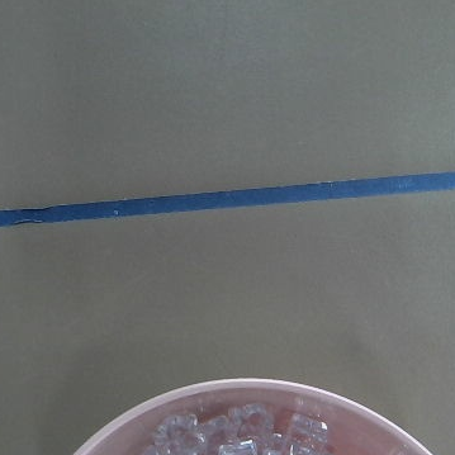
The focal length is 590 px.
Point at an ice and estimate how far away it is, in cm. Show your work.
Position in the image: (178, 439)
Edge pixels: (156, 447), (197, 430)
Apparent span = sqrt((197 - 156)^2 + (447 - 430)^2) = 44 px
Real span ≈ 2.2 cm
Distance = focal length * real span / apparent span = 590 * 2.2 / 44 = 29.5 cm
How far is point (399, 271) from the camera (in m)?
0.336
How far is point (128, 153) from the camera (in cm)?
35.9
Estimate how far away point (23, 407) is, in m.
0.348
